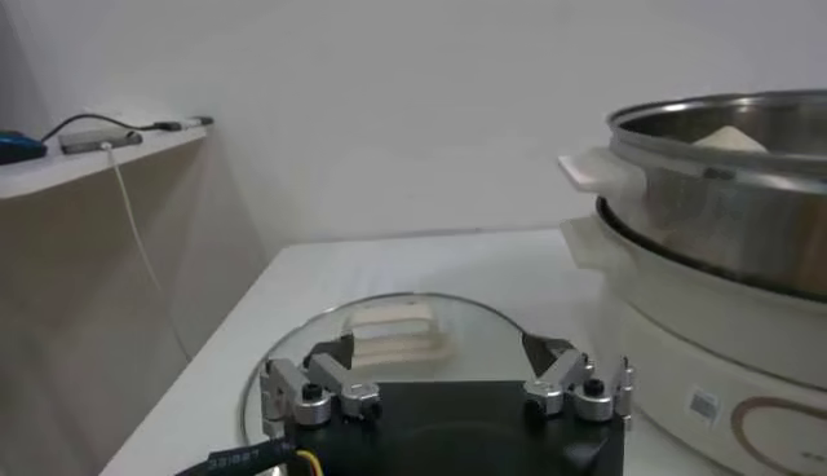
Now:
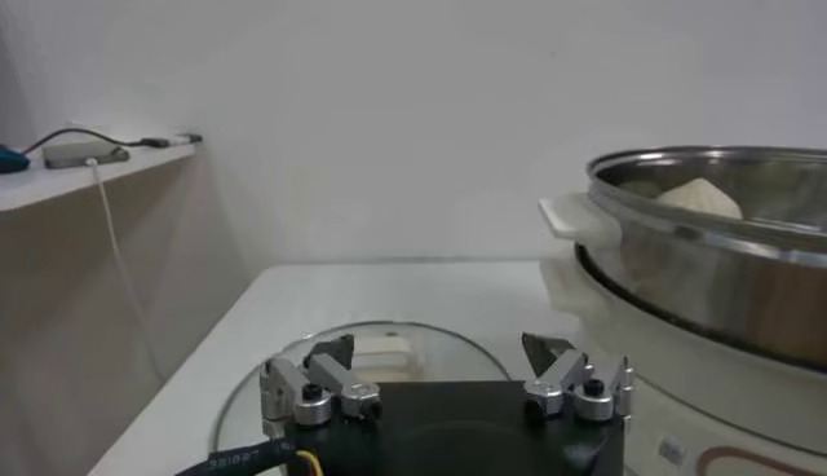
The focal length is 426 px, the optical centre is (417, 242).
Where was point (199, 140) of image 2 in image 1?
[210, 122]
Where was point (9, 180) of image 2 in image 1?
[27, 166]
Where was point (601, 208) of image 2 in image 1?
[623, 159]
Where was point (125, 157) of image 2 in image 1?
[139, 140]
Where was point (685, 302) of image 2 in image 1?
[717, 247]
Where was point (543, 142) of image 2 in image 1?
[559, 105]
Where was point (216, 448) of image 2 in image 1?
[243, 417]
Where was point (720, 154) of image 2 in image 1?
[750, 101]
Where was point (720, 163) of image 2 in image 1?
[750, 111]
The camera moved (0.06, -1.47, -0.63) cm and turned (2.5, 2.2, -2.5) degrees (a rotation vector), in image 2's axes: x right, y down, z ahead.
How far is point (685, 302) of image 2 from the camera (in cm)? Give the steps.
Same point in image 1: (717, 247)
Lens distortion: small
Without the rotation = (717, 247) rotated by (-2.5, -2.2, 2.5) degrees = (693, 278)
Shift in y = 278 - 302 = -24 px
Pixels from centre = 278 - 242 = 36 px
Depth = (focal length * move down - pixels from centre * move ahead) / shift = (426 * (-1.47) - 36 * (-0.63)) / (-24) = (-626.22 - (-22.68)) / (-24) = -603.54 / (-24) = 25.1 cm
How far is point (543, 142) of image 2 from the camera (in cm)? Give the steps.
Same point in image 1: (559, 105)
Lens distortion: small
Without the rotation = (559, 105) rotated by (-2.5, -2.2, 2.5) degrees = (545, 133)
Shift in y = 133 - 142 = -9 px, too small to triangulate
Depth ~ 64.7 cm
